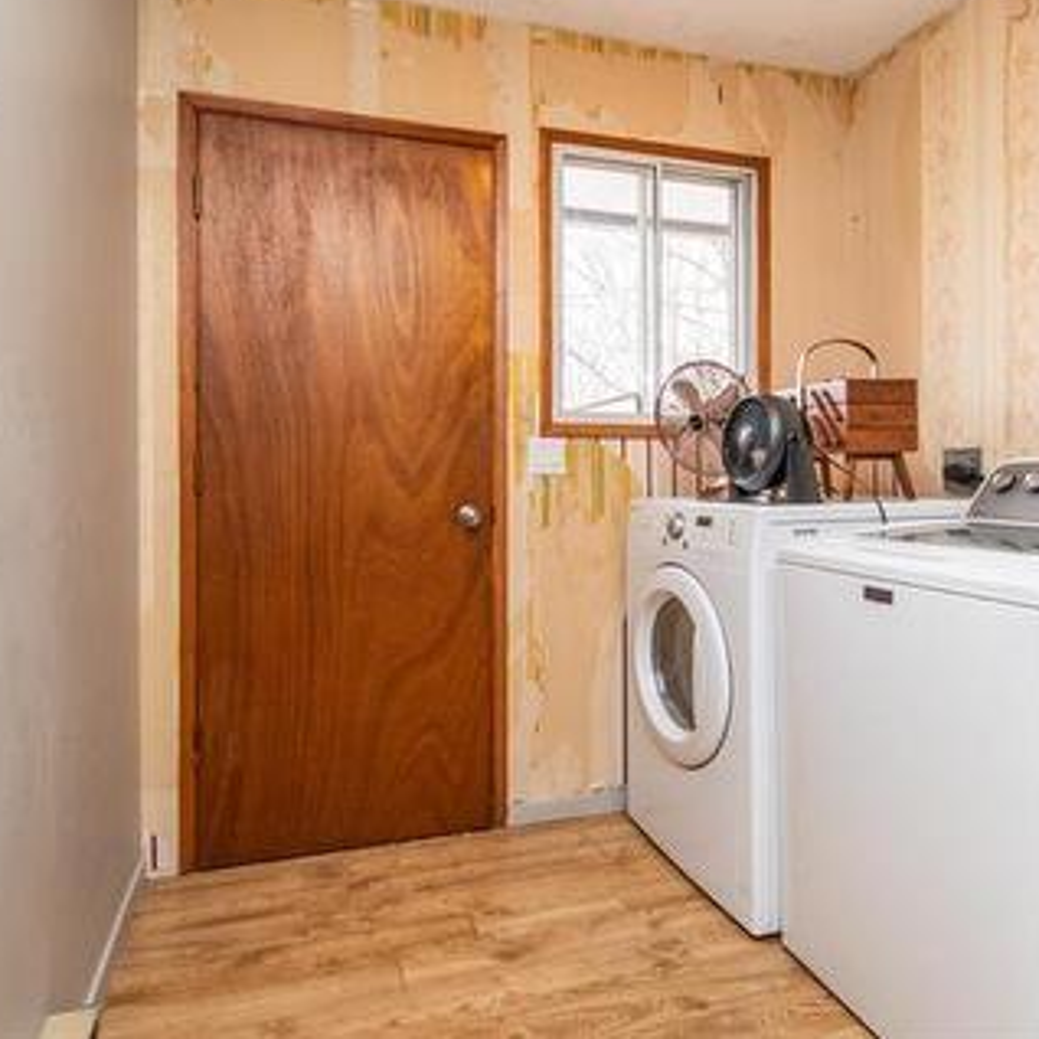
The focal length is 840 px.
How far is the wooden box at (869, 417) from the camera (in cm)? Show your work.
Opposite edges: (810, 417), (918, 417)
Physical span ≈ 28.7 cm
Span in the image = 918 - 810 = 108 px
Distance from the camera = focal length · physical span / span in the image = 840 · 28.7 / 108 = 223.2 cm
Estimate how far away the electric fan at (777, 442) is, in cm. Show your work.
Opposite edges: (771, 393), (771, 498)
Physical span ≈ 25.0 cm
Span in the image = 498 - 393 = 105 px
Distance from the camera = focal length · physical span / span in the image = 840 · 25.0 / 105 = 200.0 cm
